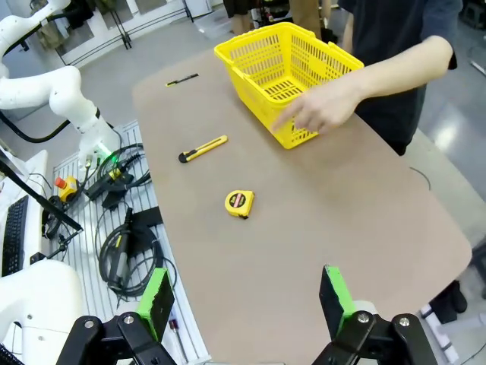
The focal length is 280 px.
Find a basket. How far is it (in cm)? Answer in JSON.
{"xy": [277, 61], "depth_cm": 80.7}
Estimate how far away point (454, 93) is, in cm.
189.7
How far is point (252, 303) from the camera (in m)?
0.503
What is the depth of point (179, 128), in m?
0.824
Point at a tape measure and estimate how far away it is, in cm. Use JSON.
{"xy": [238, 201], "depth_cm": 61.3}
